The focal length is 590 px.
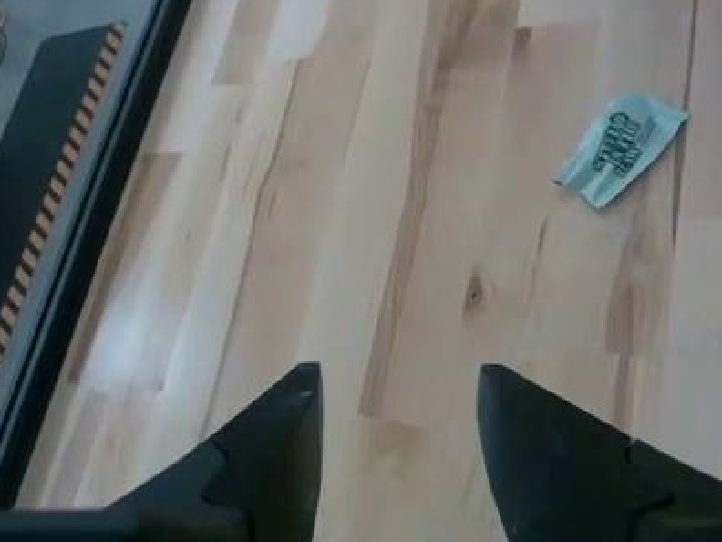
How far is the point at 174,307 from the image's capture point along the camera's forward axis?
37.0 centimetres

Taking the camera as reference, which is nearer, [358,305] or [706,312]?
[706,312]

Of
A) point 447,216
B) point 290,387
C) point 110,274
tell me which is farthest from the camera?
point 110,274

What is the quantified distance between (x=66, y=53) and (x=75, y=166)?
527mm

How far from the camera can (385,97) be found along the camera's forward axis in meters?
0.353

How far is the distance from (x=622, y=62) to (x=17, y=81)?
2.758 metres

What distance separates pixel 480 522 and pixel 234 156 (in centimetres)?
26.9

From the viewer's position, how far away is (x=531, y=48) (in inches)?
12.63

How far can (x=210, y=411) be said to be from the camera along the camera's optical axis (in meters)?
0.329

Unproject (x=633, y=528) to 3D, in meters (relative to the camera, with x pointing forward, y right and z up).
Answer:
(0.059, 0.027, -0.026)

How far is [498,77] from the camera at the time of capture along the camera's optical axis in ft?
1.060

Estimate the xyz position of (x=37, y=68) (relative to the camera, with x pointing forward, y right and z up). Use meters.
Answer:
(2.355, -1.306, 0.815)

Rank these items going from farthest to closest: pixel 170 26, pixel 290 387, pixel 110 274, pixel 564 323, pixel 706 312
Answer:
pixel 170 26 → pixel 110 274 → pixel 564 323 → pixel 706 312 → pixel 290 387

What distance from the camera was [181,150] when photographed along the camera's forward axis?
0.418 meters

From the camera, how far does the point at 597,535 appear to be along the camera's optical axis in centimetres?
6.5

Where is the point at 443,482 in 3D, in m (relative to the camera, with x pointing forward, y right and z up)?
(0.261, 0.037, -0.094)

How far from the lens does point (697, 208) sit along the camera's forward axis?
0.255 meters

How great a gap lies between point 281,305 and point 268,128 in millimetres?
125

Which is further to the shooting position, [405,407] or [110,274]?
[110,274]

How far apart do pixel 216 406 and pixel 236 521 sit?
289mm

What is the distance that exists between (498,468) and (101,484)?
324 mm

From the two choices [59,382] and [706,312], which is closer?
[706,312]

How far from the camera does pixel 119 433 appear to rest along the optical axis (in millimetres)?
353
